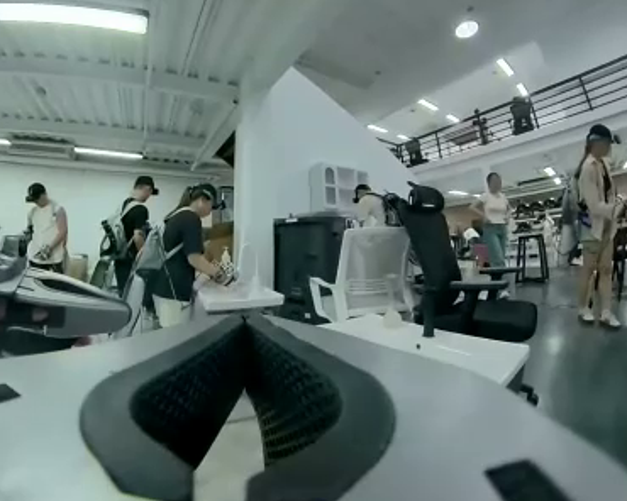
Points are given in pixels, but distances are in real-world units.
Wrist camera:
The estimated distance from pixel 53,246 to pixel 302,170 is 361 centimeters.
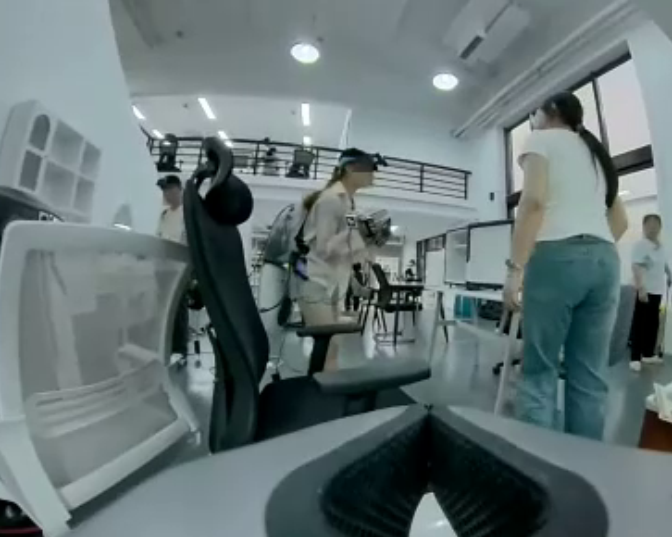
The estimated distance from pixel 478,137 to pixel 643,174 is 397 centimeters.
